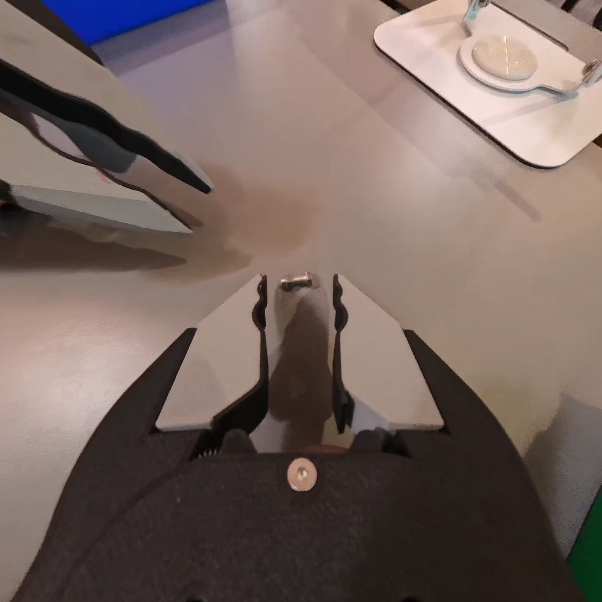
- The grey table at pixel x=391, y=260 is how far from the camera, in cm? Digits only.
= 18
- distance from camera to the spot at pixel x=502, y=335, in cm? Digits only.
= 17
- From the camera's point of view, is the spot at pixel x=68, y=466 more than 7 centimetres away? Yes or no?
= Yes.
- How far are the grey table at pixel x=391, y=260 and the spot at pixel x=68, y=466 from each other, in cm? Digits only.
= 22
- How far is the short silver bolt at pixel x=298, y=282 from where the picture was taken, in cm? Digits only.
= 16
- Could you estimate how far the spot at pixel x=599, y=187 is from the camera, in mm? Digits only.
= 213
